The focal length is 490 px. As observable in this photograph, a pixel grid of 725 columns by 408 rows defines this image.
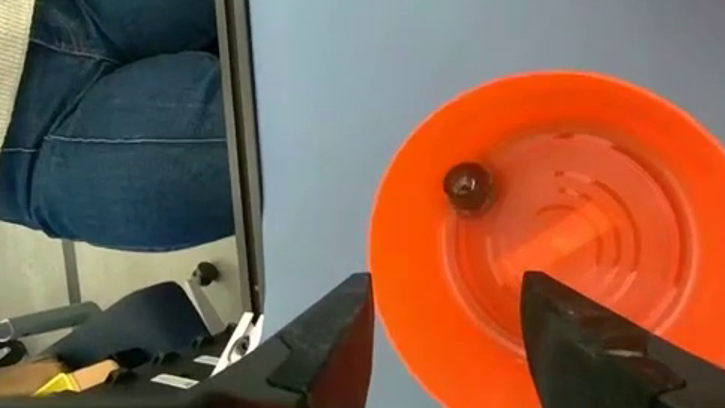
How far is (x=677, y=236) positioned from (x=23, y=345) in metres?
1.372

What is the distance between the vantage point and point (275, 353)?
6.8 cm

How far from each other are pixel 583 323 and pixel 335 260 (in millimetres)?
167

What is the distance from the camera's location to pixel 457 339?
181 mm

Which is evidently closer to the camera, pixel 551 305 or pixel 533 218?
pixel 551 305

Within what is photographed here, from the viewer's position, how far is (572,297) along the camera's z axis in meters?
0.083

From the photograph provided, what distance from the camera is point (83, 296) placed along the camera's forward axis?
1550 mm

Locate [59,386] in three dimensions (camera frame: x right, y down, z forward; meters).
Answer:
(-0.474, 0.287, 0.798)

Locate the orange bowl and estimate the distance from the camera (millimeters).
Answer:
[649, 200], 159 millimeters

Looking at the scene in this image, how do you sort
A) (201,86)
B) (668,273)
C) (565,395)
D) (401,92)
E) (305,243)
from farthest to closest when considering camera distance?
(201,86) > (305,243) > (401,92) > (668,273) > (565,395)

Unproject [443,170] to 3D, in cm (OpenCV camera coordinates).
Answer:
(3.0, -1.2, 17.8)

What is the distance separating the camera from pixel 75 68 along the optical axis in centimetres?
49.0

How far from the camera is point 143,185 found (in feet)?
1.574

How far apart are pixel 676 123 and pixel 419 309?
104 millimetres

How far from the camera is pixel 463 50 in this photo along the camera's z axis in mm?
192

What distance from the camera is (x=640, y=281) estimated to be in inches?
6.38

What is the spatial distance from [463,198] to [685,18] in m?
0.094

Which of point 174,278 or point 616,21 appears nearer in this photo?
point 616,21
